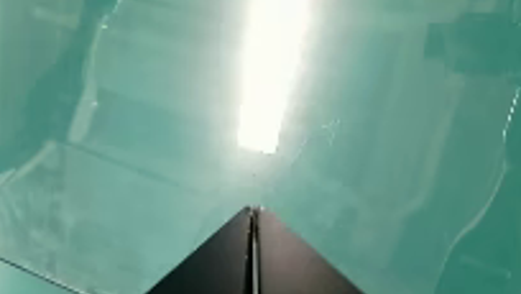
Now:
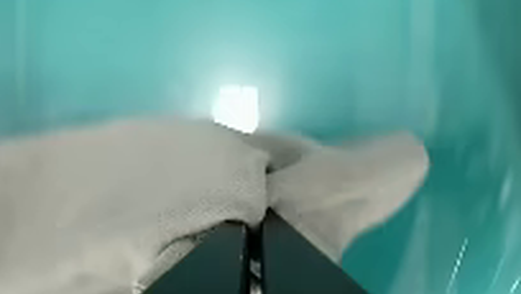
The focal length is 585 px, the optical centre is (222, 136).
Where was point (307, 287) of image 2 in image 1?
on the gripper
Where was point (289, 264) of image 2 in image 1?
on the gripper
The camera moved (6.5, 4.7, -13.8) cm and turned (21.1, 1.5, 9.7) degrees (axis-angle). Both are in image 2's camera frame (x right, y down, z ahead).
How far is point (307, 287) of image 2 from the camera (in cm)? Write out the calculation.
Same point in image 1: it moves with the camera, so can't triangulate
Estimated depth ≈ 11.4 cm
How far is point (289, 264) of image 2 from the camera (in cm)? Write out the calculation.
Same point in image 1: it moves with the camera, so can't triangulate
Estimated depth ≈ 12.6 cm
